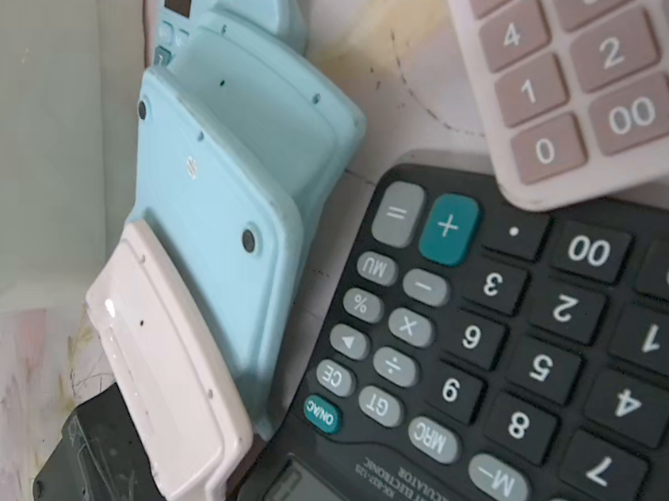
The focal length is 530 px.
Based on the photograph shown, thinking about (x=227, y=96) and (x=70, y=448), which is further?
(x=70, y=448)

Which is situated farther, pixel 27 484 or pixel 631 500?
pixel 27 484

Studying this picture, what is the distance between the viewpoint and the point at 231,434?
201 mm

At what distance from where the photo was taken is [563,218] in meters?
0.174

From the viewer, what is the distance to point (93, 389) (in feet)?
1.418

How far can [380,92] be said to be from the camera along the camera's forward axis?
23.4 centimetres

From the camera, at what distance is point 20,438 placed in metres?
0.564

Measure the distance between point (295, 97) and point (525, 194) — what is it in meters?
0.096

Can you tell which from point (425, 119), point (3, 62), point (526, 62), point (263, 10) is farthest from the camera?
point (3, 62)

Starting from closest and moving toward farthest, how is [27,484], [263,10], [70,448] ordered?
[263,10] → [70,448] → [27,484]

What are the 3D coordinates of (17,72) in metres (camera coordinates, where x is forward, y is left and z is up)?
(0.274, 0.178, 0.094)

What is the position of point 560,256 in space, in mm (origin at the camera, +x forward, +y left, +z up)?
(171, -64, -2)

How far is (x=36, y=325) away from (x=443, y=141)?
494mm

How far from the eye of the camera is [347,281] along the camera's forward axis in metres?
0.217

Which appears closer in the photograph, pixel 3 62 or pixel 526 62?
pixel 526 62

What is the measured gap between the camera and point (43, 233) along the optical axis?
283 mm

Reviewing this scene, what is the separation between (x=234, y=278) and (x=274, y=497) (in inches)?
3.14

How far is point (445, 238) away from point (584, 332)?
0.050 metres

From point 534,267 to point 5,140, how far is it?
0.862 feet

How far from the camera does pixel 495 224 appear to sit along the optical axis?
18.5 cm

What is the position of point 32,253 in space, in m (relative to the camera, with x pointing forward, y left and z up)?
(0.278, 0.172, -0.001)

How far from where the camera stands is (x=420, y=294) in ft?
0.636

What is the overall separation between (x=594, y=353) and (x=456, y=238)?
0.051m
